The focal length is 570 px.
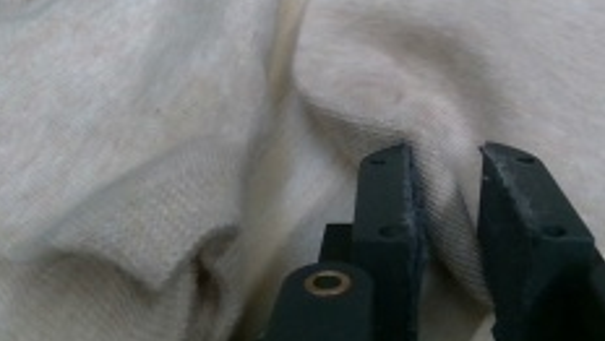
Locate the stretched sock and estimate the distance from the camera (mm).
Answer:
(522, 16), 123 mm

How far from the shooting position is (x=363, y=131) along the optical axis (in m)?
0.10

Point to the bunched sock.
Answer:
(66, 95)

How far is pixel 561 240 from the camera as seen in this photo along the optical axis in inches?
2.62

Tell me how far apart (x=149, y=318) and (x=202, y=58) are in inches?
1.96

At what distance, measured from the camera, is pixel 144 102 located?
0.11 metres

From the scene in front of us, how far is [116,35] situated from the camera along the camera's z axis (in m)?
0.12

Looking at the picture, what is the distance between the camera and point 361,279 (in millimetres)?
68

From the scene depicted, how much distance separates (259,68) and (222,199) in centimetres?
3.3

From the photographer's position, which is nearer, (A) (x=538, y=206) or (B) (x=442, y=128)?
(A) (x=538, y=206)

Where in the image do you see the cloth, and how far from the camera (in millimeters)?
[444, 201], 92 millimeters

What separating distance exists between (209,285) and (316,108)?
3.5cm

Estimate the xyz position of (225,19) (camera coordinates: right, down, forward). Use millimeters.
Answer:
(-15, -30, 117)

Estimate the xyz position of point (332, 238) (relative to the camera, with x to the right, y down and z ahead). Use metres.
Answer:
(0.005, 0.010, 0.084)

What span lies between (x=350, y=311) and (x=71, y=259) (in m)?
0.05

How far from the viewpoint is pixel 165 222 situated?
8.7 centimetres

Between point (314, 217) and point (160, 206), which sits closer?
point (160, 206)

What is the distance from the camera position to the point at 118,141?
111 millimetres

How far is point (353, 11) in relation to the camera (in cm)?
11.2

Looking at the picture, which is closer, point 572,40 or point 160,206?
point 160,206
